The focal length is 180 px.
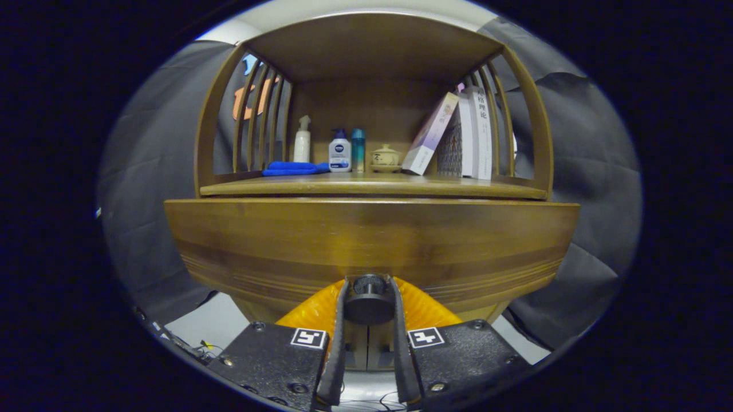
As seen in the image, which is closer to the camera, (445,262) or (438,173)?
(445,262)

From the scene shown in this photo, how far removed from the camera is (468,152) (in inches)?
13.70

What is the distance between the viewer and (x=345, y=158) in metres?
0.448

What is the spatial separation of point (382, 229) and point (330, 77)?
1.876 feet

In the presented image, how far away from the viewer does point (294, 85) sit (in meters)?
0.416

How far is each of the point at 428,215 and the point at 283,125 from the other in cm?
51.4

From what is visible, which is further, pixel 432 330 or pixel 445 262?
pixel 445 262

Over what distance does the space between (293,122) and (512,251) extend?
61.9 centimetres

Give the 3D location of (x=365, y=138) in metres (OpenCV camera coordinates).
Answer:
(-0.018, -0.218, 0.464)

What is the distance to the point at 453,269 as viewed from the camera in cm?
14.3

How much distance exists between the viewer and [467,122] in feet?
1.087

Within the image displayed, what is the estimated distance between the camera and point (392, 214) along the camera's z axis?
0.132m

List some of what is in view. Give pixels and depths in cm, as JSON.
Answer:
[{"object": "wooden cabinet", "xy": [366, 252], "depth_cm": 13.9}, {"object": "dark round knob", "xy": [369, 302], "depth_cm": 9.9}]

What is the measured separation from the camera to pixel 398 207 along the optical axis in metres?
0.131

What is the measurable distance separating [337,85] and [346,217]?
0.553 metres

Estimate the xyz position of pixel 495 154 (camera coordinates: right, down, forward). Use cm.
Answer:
(26.9, -13.8, 31.6)

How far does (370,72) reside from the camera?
0.394 metres

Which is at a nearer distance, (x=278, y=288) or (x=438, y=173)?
(x=278, y=288)
